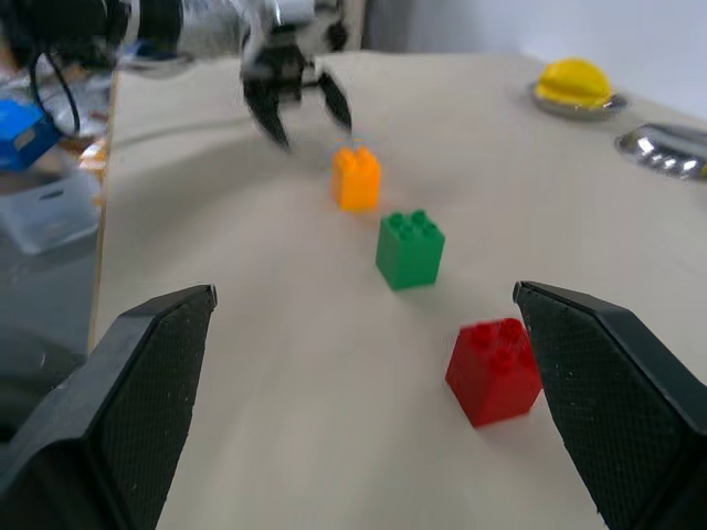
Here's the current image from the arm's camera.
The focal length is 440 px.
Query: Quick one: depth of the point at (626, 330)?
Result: 71 mm
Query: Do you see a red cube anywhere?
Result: yes
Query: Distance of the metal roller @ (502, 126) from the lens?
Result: not in view
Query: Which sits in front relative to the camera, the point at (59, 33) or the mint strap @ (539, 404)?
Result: not found
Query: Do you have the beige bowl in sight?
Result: no
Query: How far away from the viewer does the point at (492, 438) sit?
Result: 198 mm
